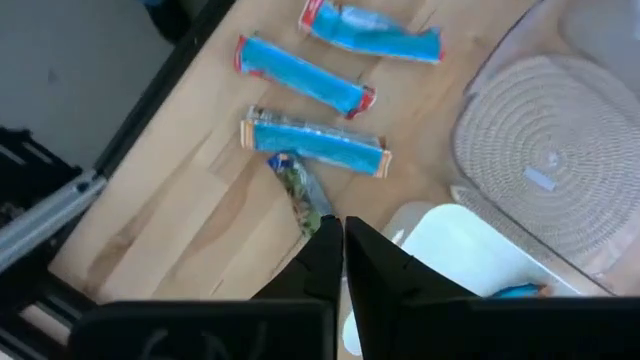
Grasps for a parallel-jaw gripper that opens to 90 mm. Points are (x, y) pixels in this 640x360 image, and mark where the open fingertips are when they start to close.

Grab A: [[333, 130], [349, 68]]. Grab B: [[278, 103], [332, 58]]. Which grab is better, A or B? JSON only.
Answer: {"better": "B", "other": "blocked"}

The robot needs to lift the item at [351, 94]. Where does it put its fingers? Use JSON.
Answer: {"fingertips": [[295, 104], [313, 56]]}

